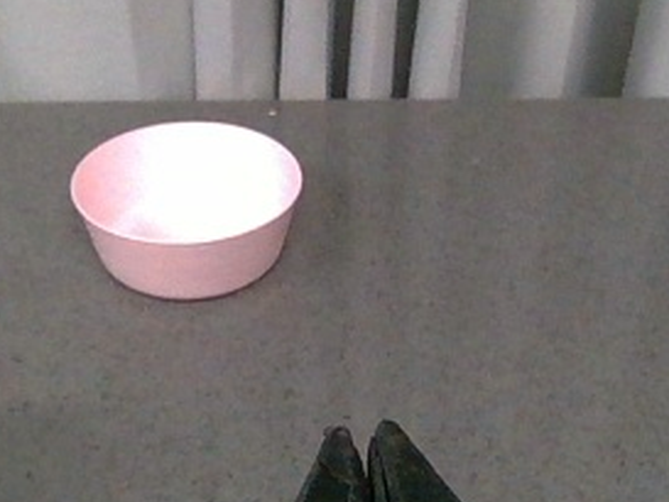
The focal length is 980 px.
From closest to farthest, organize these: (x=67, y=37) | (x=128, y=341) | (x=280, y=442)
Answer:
(x=280, y=442), (x=128, y=341), (x=67, y=37)

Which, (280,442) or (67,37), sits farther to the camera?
(67,37)

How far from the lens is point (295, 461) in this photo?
403 millimetres

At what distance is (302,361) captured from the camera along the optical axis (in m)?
0.45

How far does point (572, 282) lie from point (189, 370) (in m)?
0.20

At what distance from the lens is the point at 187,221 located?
0.55 m

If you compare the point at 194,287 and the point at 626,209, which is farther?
the point at 626,209

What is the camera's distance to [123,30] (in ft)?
2.12

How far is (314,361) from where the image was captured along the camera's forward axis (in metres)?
0.46

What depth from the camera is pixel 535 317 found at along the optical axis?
48.7 cm

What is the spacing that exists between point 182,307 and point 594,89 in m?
0.39

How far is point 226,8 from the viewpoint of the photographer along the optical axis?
2.058 feet

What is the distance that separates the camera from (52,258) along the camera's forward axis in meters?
0.52

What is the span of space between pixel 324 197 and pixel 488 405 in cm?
18.8

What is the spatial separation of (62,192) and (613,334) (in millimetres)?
319

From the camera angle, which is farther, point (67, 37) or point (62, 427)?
point (67, 37)

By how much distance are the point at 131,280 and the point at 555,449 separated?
8.52 inches

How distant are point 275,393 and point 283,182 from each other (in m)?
0.13

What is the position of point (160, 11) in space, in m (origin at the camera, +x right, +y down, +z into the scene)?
(-0.116, -0.160, 0.640)

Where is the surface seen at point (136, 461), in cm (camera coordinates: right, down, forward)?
(-8.2, 8.7, 39.9)

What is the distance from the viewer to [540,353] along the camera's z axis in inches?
18.29

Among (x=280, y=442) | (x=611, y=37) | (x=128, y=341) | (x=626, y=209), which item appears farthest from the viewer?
(x=611, y=37)

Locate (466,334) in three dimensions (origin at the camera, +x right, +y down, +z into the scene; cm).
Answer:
(6.3, 4.0, 47.4)
